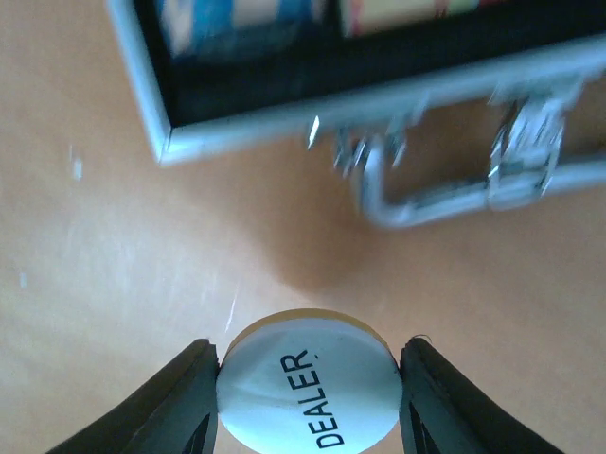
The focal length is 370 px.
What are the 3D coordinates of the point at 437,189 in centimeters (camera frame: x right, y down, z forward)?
(4.7, -1.3, 13.1)

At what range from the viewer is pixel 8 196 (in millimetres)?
131

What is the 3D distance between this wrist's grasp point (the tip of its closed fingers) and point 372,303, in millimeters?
55

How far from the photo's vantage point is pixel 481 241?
0.139 m

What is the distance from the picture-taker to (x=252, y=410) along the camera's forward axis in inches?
3.58

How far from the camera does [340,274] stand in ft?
0.462

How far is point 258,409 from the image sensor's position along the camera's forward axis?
0.298ft

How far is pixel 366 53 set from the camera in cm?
9.6

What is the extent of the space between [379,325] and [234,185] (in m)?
0.078

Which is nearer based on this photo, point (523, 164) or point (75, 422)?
point (523, 164)

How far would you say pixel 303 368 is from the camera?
0.288 feet

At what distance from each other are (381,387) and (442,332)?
70mm

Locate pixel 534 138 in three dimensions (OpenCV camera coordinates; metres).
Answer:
(0.067, -0.026, 0.107)

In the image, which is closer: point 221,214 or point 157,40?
point 157,40

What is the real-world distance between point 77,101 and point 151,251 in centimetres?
5.6

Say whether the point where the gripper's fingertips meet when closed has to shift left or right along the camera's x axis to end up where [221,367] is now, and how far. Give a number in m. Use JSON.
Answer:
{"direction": "left", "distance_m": 0.021}

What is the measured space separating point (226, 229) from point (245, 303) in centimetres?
3.0

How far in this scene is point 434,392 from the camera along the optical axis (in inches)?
2.55

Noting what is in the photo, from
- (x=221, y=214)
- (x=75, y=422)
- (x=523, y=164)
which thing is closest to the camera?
(x=523, y=164)

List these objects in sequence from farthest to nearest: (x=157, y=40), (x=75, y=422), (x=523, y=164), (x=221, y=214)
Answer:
(x=75, y=422)
(x=221, y=214)
(x=523, y=164)
(x=157, y=40)

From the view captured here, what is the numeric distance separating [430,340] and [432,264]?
33 millimetres

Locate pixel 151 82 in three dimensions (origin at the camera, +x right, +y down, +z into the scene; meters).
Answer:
(-0.038, -0.036, 0.092)

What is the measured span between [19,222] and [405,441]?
0.475ft

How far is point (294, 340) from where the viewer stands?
0.281ft

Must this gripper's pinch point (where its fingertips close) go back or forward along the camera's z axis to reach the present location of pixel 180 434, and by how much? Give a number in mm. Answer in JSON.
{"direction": "back", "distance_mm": 29}

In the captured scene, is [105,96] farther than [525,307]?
No

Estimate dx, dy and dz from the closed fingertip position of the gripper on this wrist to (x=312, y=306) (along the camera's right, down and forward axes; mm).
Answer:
(3, -3, 49)
